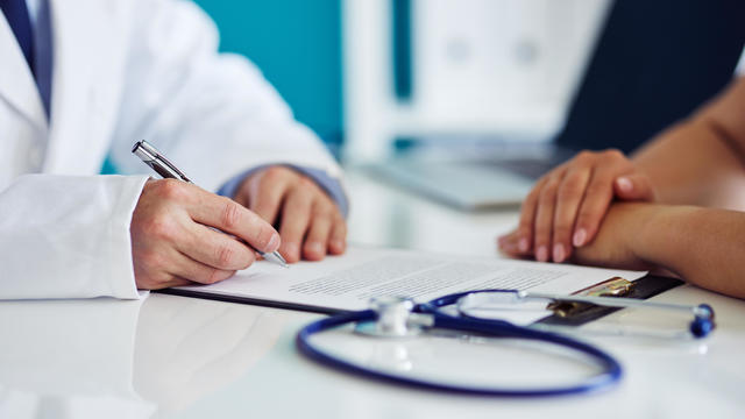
> Which thing is bigger actually, the stethoscope chest piece or the white paper document? Return JSON.
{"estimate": "white paper document"}
> Looking at this picture, how long is the silver pen (centimetres)? Return JSON.
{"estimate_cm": 13.4}
> need distance the white paper document at x=399, y=278 to the silver pen at x=177, y=174
Measure in centimetres. Return JSON.
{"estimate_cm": 17.2}
> Which has the larger distance to the camera, the silver pen or the blue stethoscope tubing? Return JSON.
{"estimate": "silver pen"}
